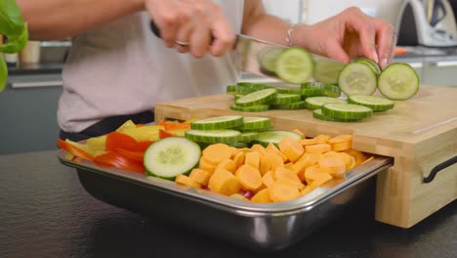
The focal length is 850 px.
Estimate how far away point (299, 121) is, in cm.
90.0
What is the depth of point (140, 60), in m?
1.128
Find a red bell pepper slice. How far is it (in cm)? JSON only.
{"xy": [119, 162], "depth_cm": 77.0}
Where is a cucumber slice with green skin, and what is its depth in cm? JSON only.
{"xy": [171, 157], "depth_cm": 75.9}
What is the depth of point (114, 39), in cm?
111.9
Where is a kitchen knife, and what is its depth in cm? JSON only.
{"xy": [268, 56], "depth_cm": 113.0}
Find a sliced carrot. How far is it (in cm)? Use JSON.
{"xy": [224, 183], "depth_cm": 71.8}
